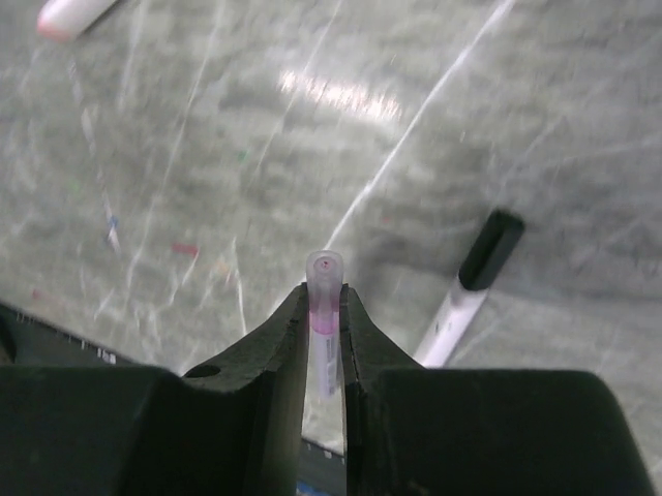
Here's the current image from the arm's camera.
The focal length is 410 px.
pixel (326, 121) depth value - 6 in.
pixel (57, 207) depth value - 9 in.
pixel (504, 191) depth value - 5 in.
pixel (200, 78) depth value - 6 in.
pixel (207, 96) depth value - 6 in.
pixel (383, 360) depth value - 3 in.
